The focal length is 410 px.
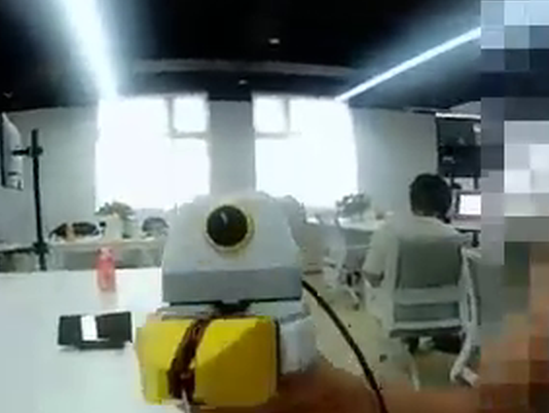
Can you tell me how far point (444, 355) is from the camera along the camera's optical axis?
2486 millimetres

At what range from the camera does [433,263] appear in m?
2.065

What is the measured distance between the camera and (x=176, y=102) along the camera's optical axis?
508.1cm

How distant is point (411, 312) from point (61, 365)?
6.061ft

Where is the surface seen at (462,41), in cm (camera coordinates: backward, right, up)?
(-350.4, 189.1, 161.2)

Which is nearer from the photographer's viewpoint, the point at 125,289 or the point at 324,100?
the point at 125,289

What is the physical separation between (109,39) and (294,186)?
115.15 inches

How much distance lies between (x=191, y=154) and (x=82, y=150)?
1.402m

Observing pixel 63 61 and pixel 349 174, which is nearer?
pixel 63 61

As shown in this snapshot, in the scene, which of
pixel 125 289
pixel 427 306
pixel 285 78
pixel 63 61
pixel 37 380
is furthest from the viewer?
pixel 285 78

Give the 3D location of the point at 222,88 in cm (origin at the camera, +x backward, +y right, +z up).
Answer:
(-518.8, -64.0, 154.4)

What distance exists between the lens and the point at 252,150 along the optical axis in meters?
5.291

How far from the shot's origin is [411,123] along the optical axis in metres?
5.714

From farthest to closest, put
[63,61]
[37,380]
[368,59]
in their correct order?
[368,59]
[63,61]
[37,380]

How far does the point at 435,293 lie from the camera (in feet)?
6.840

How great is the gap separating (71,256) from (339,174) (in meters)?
3.646

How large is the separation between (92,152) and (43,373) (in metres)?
4.662

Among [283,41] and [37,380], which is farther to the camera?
[283,41]

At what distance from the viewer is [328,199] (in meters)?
5.438

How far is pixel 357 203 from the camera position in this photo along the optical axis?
499.0cm

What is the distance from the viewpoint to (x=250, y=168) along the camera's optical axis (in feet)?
17.301

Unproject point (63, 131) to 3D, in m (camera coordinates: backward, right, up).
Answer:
(-4.722, -2.674, 1.014)

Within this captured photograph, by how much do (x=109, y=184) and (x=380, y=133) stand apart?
3.700m
